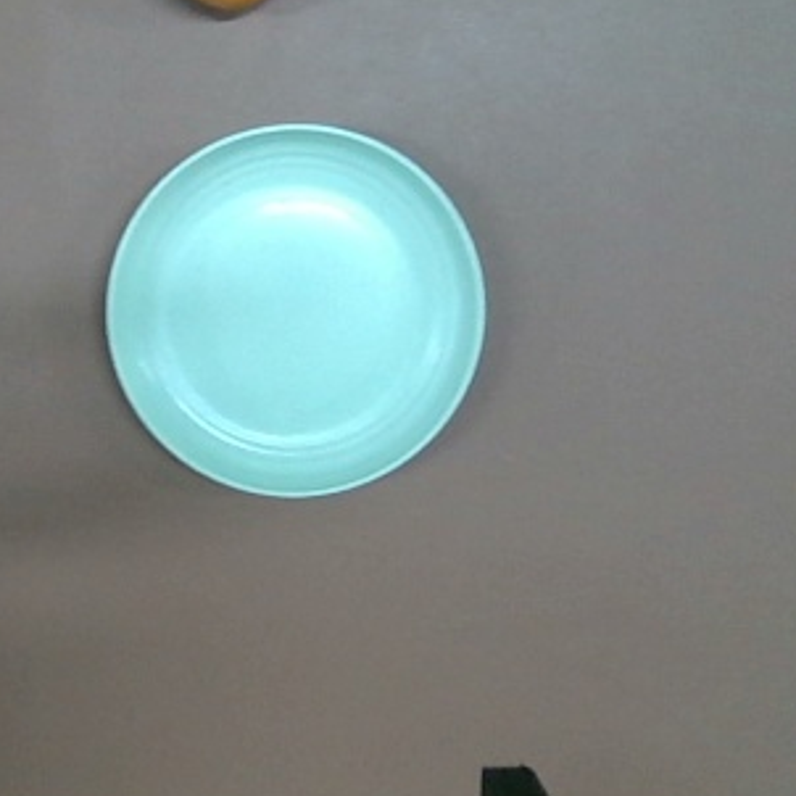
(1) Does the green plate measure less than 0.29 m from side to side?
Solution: Yes
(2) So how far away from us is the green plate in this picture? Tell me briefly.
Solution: I'd estimate 0.538 m.
